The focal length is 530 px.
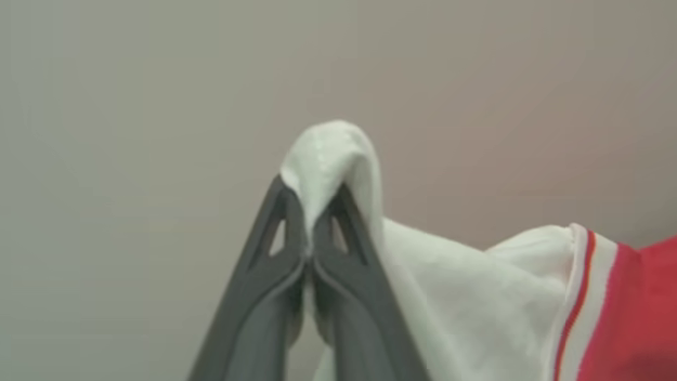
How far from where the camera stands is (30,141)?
332 mm

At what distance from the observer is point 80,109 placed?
32.8 centimetres

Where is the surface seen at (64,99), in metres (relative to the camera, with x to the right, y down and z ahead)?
(-0.177, -0.059, 0.324)

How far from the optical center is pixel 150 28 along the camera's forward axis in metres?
0.315

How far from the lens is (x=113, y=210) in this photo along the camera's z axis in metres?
0.358

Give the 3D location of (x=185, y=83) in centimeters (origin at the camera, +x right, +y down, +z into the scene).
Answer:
(-9.8, -6.9, 33.0)

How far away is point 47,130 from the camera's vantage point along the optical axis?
1.083 feet

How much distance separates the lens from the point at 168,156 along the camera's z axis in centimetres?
34.9

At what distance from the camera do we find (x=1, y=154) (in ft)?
1.091

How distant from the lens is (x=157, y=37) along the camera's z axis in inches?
12.48

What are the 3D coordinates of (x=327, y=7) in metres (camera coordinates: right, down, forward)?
(-0.006, -0.117, 0.328)

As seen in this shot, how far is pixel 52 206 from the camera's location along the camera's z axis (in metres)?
0.352
